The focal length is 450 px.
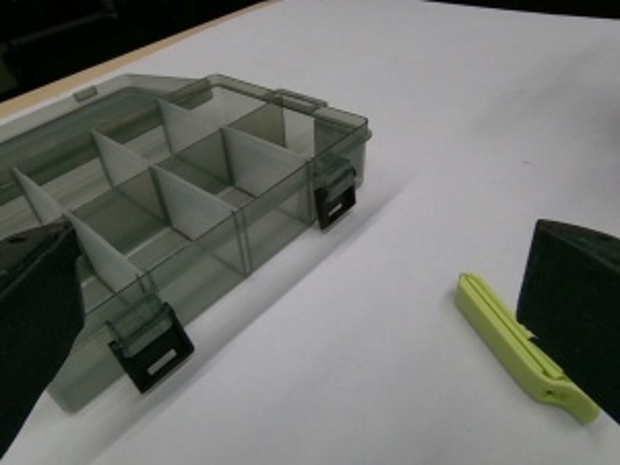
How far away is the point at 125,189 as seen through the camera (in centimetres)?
21.5

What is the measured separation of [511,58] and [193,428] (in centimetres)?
39.4

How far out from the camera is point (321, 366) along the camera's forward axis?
17.9cm

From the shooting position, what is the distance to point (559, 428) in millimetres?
160

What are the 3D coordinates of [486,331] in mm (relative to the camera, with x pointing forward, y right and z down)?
(182, 69, 39)

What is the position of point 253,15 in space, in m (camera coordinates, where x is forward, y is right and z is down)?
(0.550, -0.071, -0.268)

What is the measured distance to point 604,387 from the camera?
76 mm

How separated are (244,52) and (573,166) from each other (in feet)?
1.035

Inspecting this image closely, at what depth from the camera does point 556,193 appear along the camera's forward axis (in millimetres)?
258

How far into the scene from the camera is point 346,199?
246 millimetres

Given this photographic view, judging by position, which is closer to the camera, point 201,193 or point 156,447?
point 156,447

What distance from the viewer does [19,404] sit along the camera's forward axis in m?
0.064

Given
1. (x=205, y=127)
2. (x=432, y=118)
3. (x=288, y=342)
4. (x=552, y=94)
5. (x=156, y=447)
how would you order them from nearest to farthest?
(x=156, y=447) < (x=288, y=342) < (x=205, y=127) < (x=432, y=118) < (x=552, y=94)

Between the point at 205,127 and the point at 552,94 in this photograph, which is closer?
the point at 205,127

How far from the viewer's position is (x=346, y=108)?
348 mm

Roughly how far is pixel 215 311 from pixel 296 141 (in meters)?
0.132

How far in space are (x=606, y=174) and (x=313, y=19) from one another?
372 mm

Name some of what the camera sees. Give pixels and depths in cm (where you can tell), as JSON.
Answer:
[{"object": "smoky clear organiser box", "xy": [143, 195]}, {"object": "small yellow-green clip", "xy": [521, 346], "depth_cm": 17.0}]
